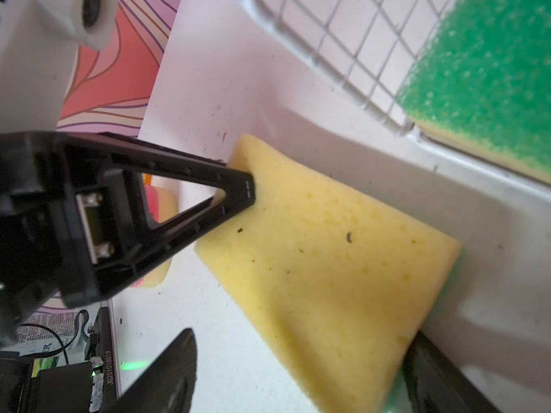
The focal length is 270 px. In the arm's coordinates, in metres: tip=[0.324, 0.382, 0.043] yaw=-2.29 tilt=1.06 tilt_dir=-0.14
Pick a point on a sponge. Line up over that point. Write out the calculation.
Sponge: at (321, 261)
Going straight down, the gripper lands at: (328, 337)
Offset right in the image ≈ -0.002 m
Offset up in the image ≈ 0.026 m
Image right, in the arm's axes = (cos(yaw), sin(yaw)) = (cos(-2.29), sin(-2.29)) = (-0.659, -0.752)
Image up, in the arm's axes = (-sin(yaw), cos(yaw)) = (0.752, -0.659)
Move = offset right × image right + offset up × image up = -0.002 × (-0.659, -0.752) + 0.026 × (0.752, -0.659) = (0.021, -0.016) m
Target = tip + move = (0.324, 0.382) + (0.021, -0.016) = (0.345, 0.366) m
Length of the move = √(0.021² + (-0.016)²) = 0.026 m
Lined up before the move (within 0.02 m)? 0.026 ≥ 0.02, so no
